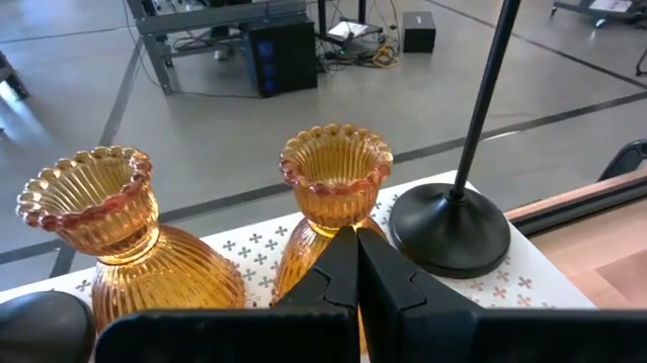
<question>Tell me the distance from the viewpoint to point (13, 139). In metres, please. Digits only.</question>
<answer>2.20</answer>
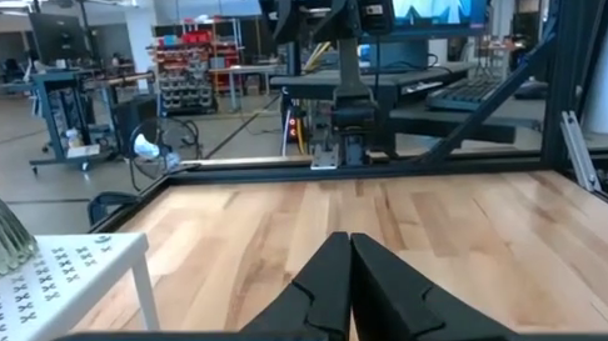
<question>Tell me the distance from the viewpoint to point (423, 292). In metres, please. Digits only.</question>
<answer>0.07</answer>
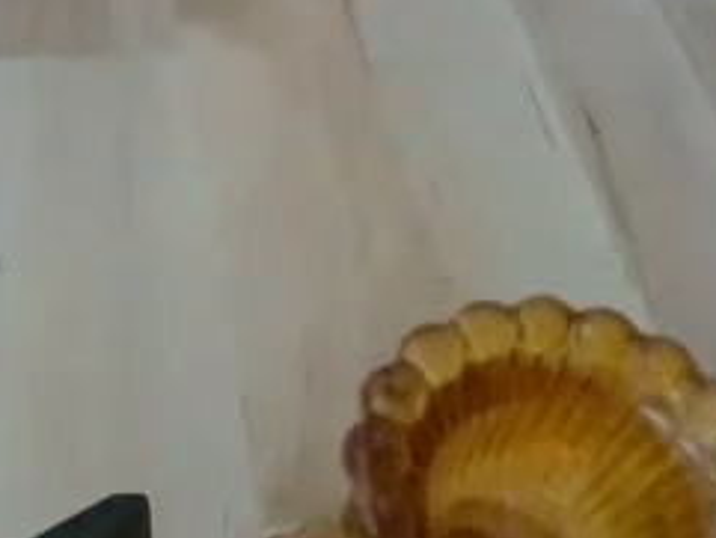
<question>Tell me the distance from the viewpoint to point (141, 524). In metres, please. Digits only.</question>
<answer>0.10</answer>
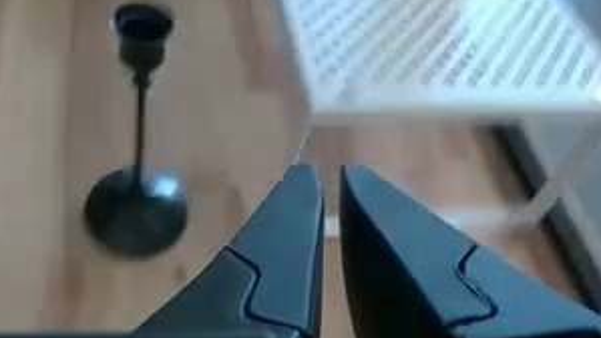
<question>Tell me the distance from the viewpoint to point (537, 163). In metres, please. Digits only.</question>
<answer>0.53</answer>
